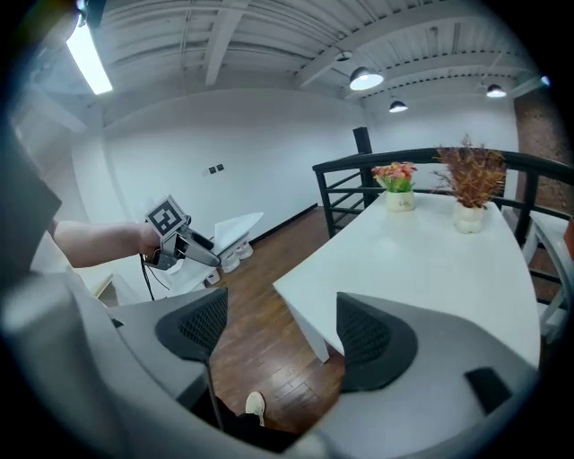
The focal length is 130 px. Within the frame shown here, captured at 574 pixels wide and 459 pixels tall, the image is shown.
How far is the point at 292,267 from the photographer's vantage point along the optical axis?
1579 millimetres

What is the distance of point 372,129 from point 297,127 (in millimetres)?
3649

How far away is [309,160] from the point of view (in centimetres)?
276.9

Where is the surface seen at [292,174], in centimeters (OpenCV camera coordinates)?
(14.0, -106.8, 260.8)

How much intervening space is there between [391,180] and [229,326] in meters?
1.578

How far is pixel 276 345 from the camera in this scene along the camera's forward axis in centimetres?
81.5

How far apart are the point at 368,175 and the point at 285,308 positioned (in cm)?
194.5

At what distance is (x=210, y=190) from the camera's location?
1.861 meters

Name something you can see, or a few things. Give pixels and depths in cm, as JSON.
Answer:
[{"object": "slipper", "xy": [231, 264], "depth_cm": 184.8}]

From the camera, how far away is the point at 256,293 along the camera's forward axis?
4.445ft

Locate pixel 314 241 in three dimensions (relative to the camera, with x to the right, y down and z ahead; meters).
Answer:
(0.418, 0.207, 1.952)

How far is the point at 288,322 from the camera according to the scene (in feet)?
3.207

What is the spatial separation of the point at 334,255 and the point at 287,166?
2473mm

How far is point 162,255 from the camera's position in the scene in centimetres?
23.1

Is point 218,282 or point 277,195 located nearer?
point 218,282

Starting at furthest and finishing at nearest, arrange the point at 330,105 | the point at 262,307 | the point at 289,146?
the point at 330,105
the point at 289,146
the point at 262,307

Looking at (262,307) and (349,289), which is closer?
(349,289)

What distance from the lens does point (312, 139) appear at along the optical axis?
2.703 meters
